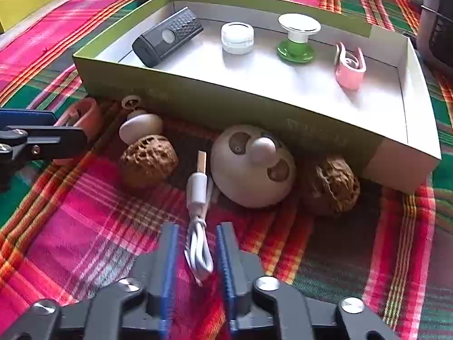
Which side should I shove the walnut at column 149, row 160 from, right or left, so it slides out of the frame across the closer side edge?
right
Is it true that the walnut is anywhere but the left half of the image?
no
